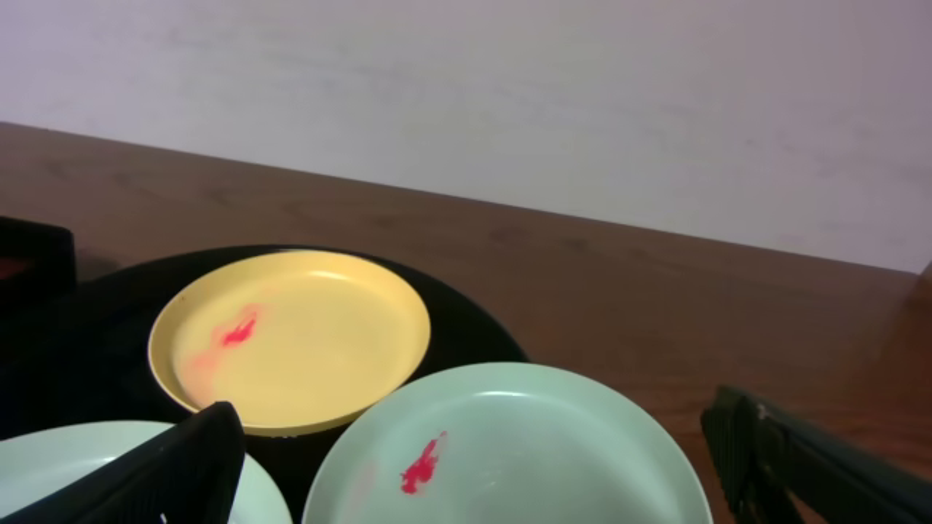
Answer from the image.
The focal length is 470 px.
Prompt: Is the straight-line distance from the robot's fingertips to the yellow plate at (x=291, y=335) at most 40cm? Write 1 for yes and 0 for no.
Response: 1

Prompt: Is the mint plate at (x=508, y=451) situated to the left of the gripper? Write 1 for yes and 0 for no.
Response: 0

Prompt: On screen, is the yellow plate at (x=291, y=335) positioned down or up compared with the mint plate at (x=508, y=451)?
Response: up

